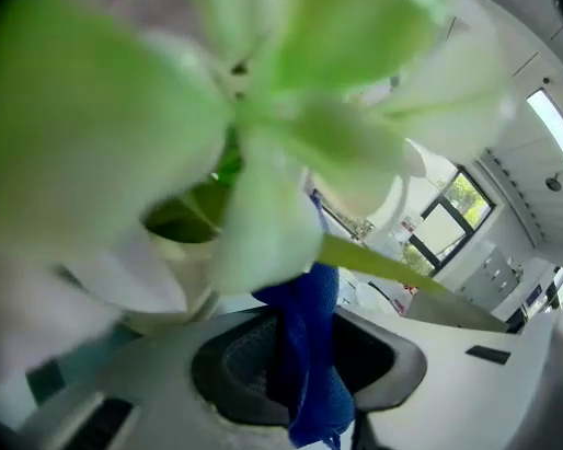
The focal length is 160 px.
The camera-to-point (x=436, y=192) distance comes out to 196 cm.
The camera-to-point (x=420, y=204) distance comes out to 212 cm.
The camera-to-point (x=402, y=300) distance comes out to 190 cm.
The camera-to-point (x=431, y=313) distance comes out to 133 cm.
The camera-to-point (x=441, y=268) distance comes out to 196 cm.
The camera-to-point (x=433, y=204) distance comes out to 199 cm.
